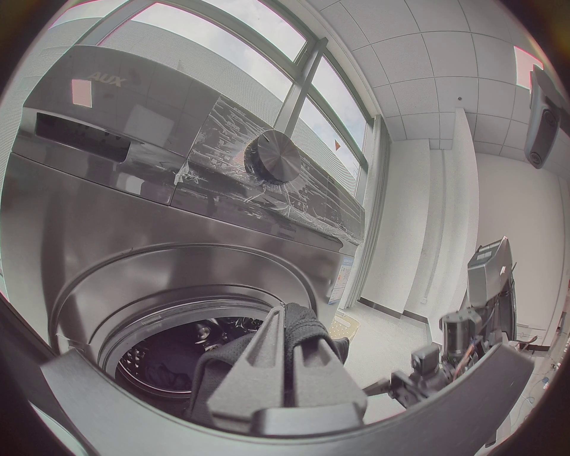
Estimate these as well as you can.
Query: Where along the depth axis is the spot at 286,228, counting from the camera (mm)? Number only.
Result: 181
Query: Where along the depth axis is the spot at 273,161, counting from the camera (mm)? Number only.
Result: 142
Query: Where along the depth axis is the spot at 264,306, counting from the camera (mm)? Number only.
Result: 194
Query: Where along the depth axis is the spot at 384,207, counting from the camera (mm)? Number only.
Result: 2021
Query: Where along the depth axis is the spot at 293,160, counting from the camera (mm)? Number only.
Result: 160
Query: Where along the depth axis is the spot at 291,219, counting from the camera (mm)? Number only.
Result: 182
